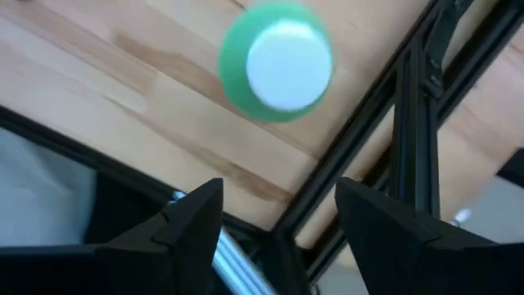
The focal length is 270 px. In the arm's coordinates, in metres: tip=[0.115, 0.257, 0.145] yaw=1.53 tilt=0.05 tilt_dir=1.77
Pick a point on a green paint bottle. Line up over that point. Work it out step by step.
Green paint bottle: at (277, 63)
Going straight down, the gripper lands at: (264, 109)
Offset right in the picture ≈ -0.005 m, ignoring height (the point only appears right of the landing spot because of the viewpoint)
Offset up in the picture ≈ 0.050 m
Picture right, in the arm's axes = (cos(yaw), sin(yaw)) = (cos(1.53), sin(1.53)) = (0.041, 0.999)
Picture up, in the arm's axes = (-sin(yaw), cos(yaw)) = (-0.999, 0.041)
Move = offset right × picture right + offset up × picture up = -0.005 × (0.041, 0.999) + 0.050 × (-0.999, 0.041) = (-0.050, -0.003) m
Goal = tip + move = (0.115, 0.257) + (-0.050, -0.003) = (0.065, 0.254) m
Length of the move = √((-0.050)² + (-0.003)²) = 0.050 m
Lined up before moving (within 0.02 m)? 0.050 ≥ 0.02, so no
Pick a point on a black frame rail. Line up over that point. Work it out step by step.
Black frame rail: at (409, 106)
Going straight down, the gripper lands at: (264, 109)
Offset right in the picture ≈ 0.100 m
Offset up in the picture ≈ 0.015 m
Picture right, in the arm's axes = (cos(yaw), sin(yaw)) = (cos(1.53), sin(1.53)) = (0.041, 0.999)
Picture up, in the arm's axes = (-sin(yaw), cos(yaw)) = (-0.999, 0.041)
Move = offset right × picture right + offset up × picture up = 0.100 × (0.041, 0.999) + 0.015 × (-0.999, 0.041) = (-0.011, 0.101) m
Goal = tip + move = (0.115, 0.257) + (-0.011, 0.101) = (0.104, 0.358) m
Length of the move = √((-0.011)² + 0.101²) = 0.102 m
Lined up before moving (within 0.02 m)? 0.102 ≥ 0.02, so no
